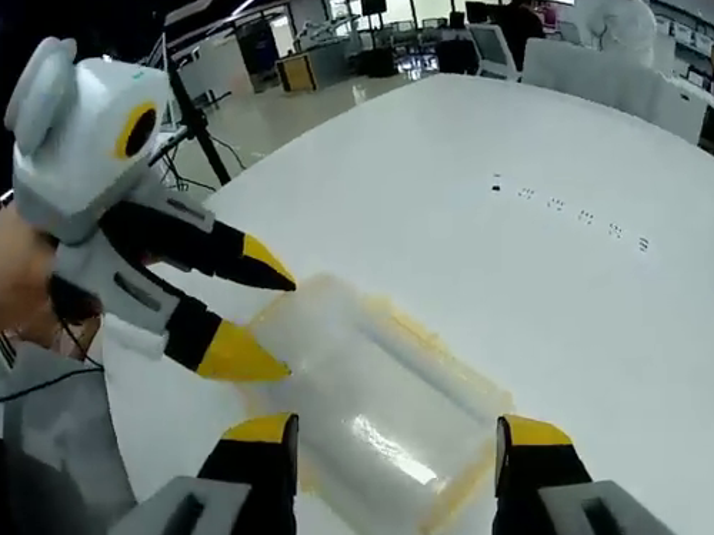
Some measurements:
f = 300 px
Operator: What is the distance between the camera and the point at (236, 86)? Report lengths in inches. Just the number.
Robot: 198.9
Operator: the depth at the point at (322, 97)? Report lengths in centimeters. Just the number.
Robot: 395.0
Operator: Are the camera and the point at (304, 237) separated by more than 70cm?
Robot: No.
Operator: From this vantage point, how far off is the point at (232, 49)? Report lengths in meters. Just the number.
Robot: 4.493
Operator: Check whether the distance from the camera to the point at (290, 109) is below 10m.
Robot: Yes.
